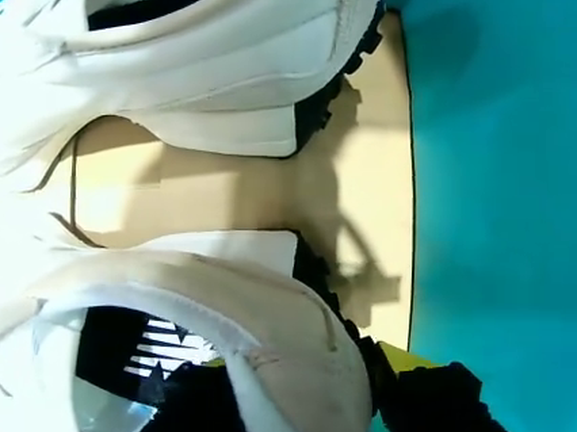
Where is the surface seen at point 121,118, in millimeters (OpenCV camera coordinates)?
(-105, -61, 148)

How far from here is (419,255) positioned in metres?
0.150

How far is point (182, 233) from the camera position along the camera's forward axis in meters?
0.148

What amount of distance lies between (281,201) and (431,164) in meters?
0.083

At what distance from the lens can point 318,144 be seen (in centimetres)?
15.5

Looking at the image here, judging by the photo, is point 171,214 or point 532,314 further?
point 171,214

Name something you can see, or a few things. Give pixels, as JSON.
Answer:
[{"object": "gripped shoe", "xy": [182, 295]}]

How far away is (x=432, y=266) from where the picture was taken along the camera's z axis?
135 mm

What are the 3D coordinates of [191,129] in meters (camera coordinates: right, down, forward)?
(-0.046, -0.040, 0.124)

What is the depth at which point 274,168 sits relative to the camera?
6.06 inches

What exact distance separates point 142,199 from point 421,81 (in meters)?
0.172

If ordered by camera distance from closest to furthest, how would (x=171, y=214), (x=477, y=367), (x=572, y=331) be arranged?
(x=572, y=331)
(x=477, y=367)
(x=171, y=214)

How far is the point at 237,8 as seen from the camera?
0.053m

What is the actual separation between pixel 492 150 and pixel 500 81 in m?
0.029

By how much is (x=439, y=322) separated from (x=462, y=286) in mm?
28

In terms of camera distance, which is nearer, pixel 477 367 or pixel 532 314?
pixel 532 314

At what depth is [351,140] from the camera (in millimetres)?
156

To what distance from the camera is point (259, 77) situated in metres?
0.085
